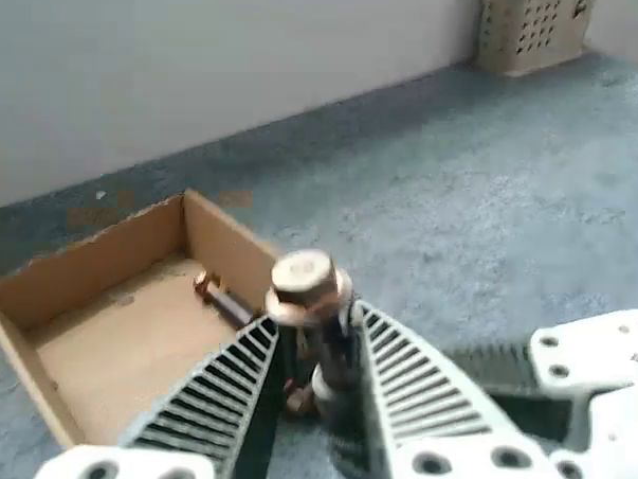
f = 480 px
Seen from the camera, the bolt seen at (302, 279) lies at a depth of 11 cm.
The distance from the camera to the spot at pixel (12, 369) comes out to 30 cm.
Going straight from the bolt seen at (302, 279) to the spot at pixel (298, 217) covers 29 cm.
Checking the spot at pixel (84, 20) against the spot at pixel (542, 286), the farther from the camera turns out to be the spot at pixel (84, 20).
